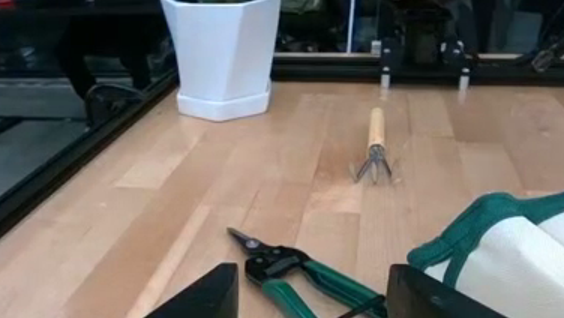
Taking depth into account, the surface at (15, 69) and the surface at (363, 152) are 410 cm apart.
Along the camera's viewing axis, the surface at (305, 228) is 40 cm out.
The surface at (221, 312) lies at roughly 8 cm from the camera.
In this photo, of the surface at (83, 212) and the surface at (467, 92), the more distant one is the surface at (467, 92).
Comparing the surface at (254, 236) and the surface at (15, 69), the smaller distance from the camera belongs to the surface at (254, 236).
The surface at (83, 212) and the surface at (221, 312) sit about 39 cm from each other.
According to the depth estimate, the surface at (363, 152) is 53 cm from the camera.
